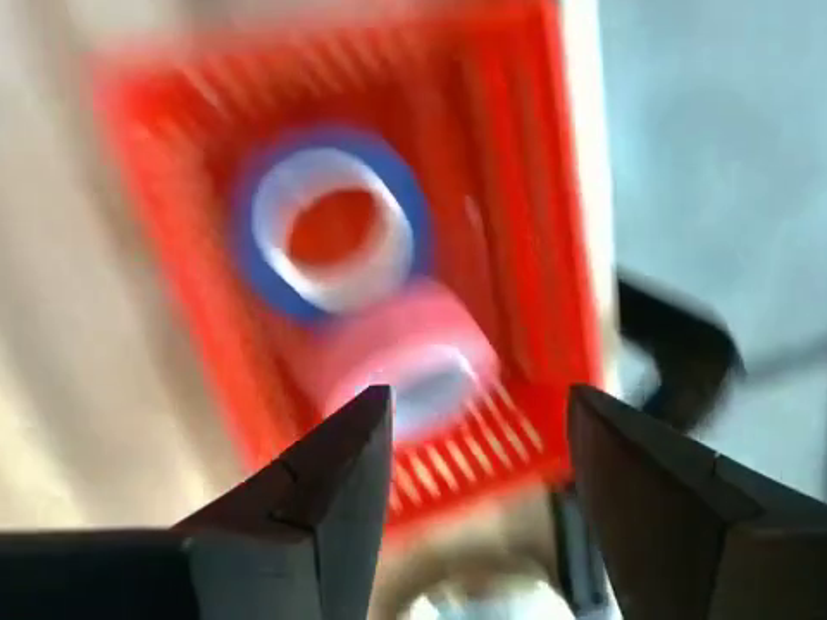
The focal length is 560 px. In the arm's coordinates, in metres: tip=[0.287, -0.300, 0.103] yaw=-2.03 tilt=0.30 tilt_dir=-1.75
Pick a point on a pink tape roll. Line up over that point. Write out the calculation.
Pink tape roll: pixel (410, 360)
Spot straight below the gripper: (409, 315)
Gap right in the picture ≈ 0.000 m
Gap up in the picture ≈ -0.013 m
Picture right, in the arm's axes = (cos(yaw), sin(yaw)) = (cos(-2.03), sin(-2.03)) = (-0.443, -0.896)
Picture up, in the arm's axes = (-sin(yaw), cos(yaw)) = (0.896, -0.443)
Move = gap right × picture right + gap up × picture up = 0.000 × (-0.443, -0.896) + (-0.013) × (0.896, -0.443) = (-0.012, 0.006) m
Target = tip + move = (0.287, -0.300) + (-0.012, 0.006) = (0.275, -0.294) m
Length of the move = √((-0.012)² + 0.006²) = 0.013 m
Lined up already (within 0.02 m)? 0.013 < 0.02, so yes
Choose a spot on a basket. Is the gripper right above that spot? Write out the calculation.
Basket: pixel (521, 209)
Spot straight below the gripper: (409, 315)
Gap right in the picture ≈ 0.036 m
Gap up in the picture ≈ 0.030 m
Picture right, in the arm's axes = (cos(yaw), sin(yaw)) = (cos(-2.03), sin(-2.03)) = (-0.443, -0.896)
Picture up, in the arm's axes = (-sin(yaw), cos(yaw)) = (0.896, -0.443)
Move = gap right × picture right + gap up × picture up = 0.036 × (-0.443, -0.896) + 0.030 × (0.896, -0.443) = (0.011, -0.046) m
Target = tip + move = (0.287, -0.300) + (0.011, -0.046) = (0.298, -0.346) m
Length of the move = √(0.011² + (-0.046)²) = 0.047 m
Lined up (within 0.02 m)? 0.047 ≥ 0.02, so no
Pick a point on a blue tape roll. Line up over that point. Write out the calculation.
Blue tape roll: pixel (255, 243)
Spot straight below the gripper: (409, 315)
Gap right in the picture ≈ -0.042 m
Gap up in the picture ≈ 0.023 m
Picture right, in the arm's axes = (cos(yaw), sin(yaw)) = (cos(-2.03), sin(-2.03)) = (-0.443, -0.896)
Picture up, in the arm's axes = (-sin(yaw), cos(yaw)) = (0.896, -0.443)
Move = gap right × picture right + gap up × picture up = -0.042 × (-0.443, -0.896) + 0.023 × (0.896, -0.443) = (0.039, 0.027) m
Target = tip + move = (0.287, -0.300) + (0.039, 0.027) = (0.326, -0.273) m
Length of the move = √(0.039² + 0.027²) = 0.047 m
Lined up already (within 0.02 m)? 0.047 ≥ 0.02, so no
